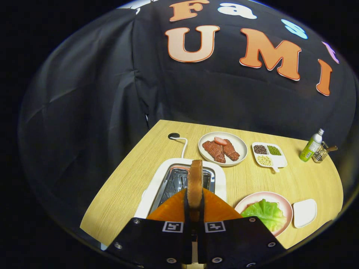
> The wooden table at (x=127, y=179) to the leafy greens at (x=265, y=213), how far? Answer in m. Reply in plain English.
The distance of the wooden table at (x=127, y=179) from the leafy greens at (x=265, y=213) is about 0.432 metres.
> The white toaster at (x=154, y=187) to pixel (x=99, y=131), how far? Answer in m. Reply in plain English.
The distance of the white toaster at (x=154, y=187) from pixel (x=99, y=131) is about 0.650 metres.
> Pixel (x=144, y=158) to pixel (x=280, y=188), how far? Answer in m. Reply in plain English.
The distance of pixel (x=144, y=158) from pixel (x=280, y=188) is about 0.516 metres.
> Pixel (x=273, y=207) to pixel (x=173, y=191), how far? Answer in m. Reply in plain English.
The distance of pixel (x=273, y=207) from pixel (x=173, y=191) is about 0.289 metres.
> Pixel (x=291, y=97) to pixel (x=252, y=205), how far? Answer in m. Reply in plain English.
The distance of pixel (x=291, y=97) from pixel (x=252, y=205) is about 0.687 metres.
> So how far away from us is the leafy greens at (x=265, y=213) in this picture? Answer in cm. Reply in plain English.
Measured from the camera, the leafy greens at (x=265, y=213) is 19.3 centimetres away.
